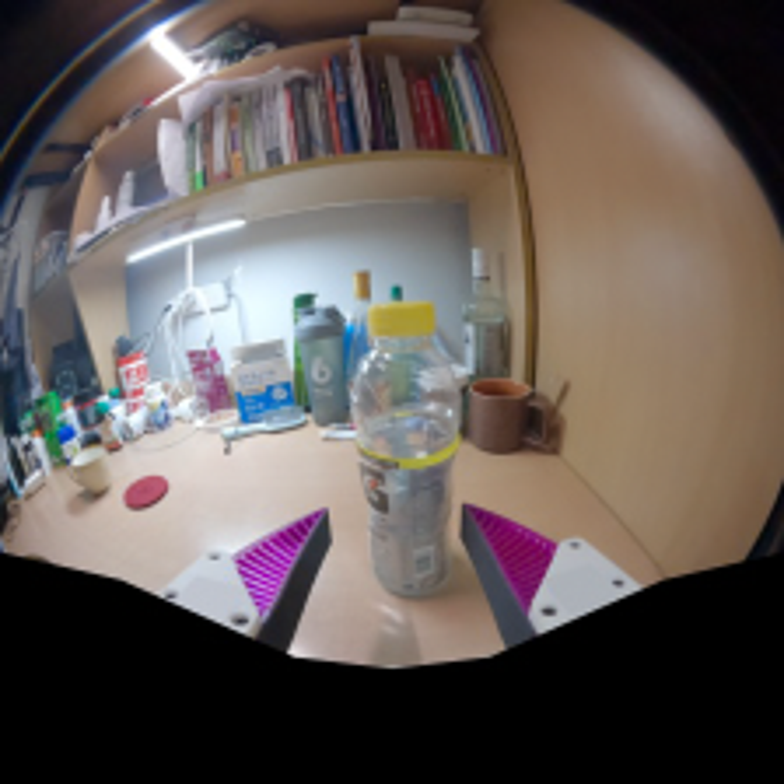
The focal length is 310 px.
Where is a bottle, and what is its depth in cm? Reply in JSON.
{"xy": [411, 432], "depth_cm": 17.5}
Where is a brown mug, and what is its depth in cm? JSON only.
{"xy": [505, 414], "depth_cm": 42.9}
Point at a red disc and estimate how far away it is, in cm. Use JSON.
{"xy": [148, 491], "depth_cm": 33.8}
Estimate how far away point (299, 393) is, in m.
0.654
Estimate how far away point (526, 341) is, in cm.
47.7
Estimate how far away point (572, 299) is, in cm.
35.1
